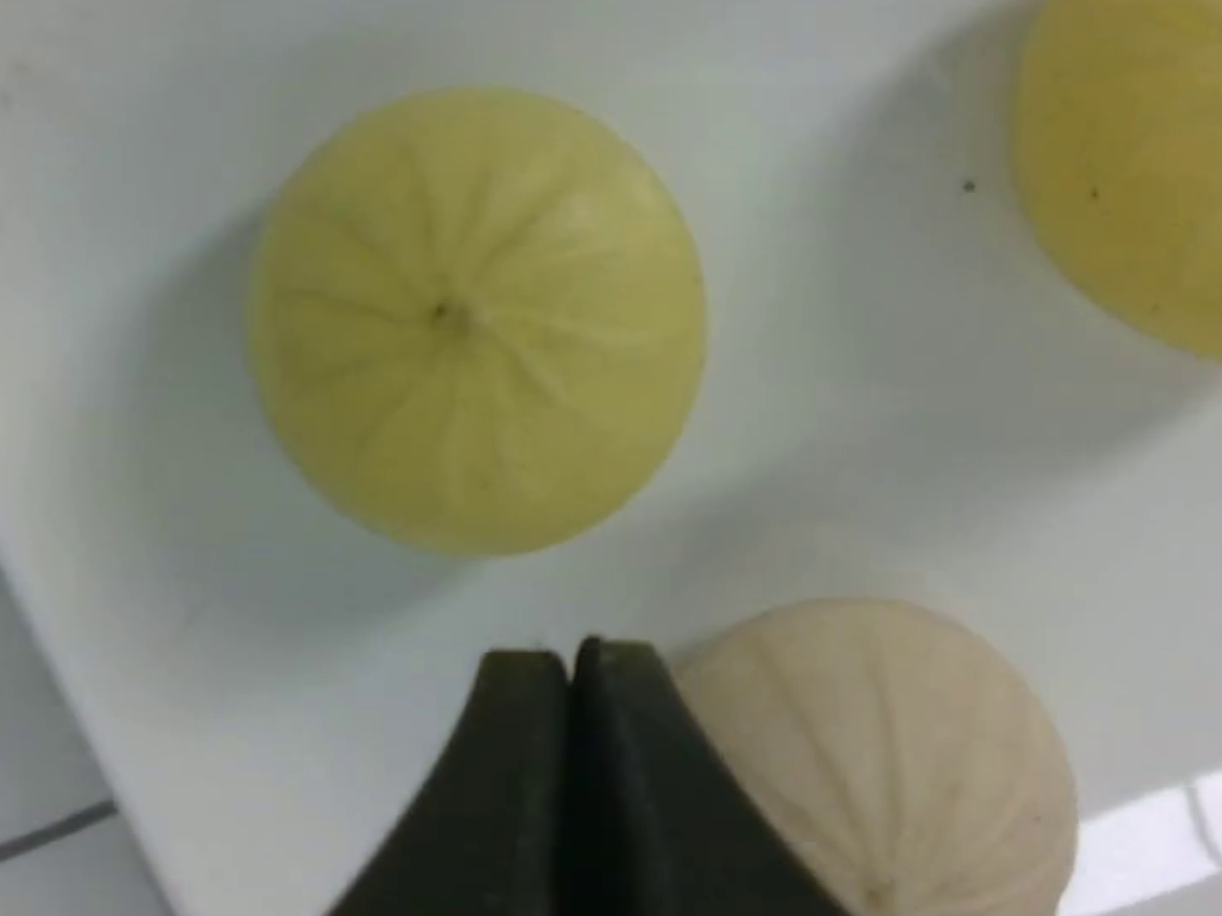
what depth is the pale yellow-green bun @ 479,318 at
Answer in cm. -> 16.3 cm or so.
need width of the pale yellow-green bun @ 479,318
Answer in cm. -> It measures about 5.4 cm.
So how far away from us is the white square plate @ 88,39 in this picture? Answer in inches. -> Depth: 7.9 in.
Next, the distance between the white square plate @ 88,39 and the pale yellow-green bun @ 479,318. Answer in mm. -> About 73 mm apart.
